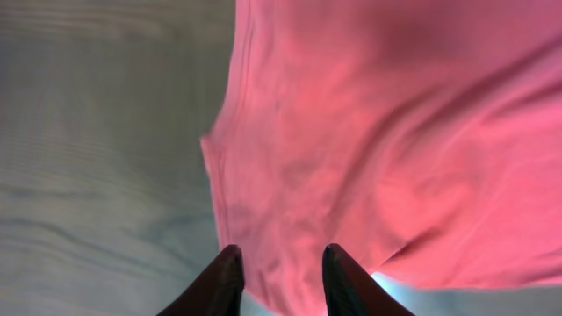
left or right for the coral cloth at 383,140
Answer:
Right!
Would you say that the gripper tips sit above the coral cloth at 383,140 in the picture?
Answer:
No.
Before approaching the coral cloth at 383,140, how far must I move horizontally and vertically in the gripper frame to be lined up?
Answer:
You'd move 3.4 in right and 0.9 in down.
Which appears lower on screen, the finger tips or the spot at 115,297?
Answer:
In the picture, the spot at 115,297 appears lower than the finger tips.
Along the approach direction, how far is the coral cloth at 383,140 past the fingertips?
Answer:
Around 6.3 in to go.
